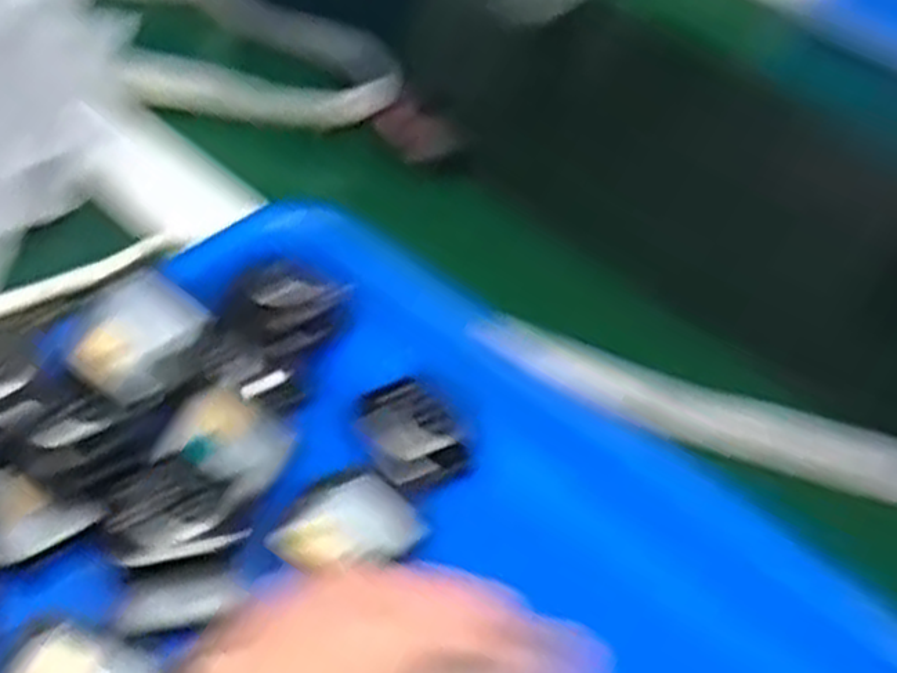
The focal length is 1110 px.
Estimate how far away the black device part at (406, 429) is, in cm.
39.0
